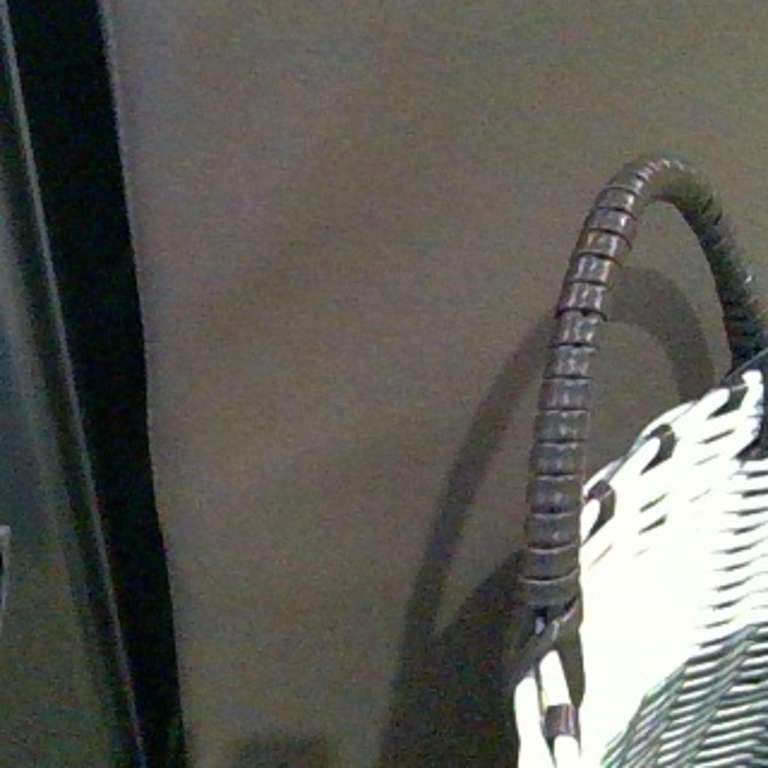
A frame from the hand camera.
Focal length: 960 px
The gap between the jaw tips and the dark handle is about 153 mm.
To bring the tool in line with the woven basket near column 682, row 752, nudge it right.
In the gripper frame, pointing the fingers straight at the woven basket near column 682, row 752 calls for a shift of 148 mm right and 271 mm down.
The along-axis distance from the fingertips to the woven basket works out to 166 mm.
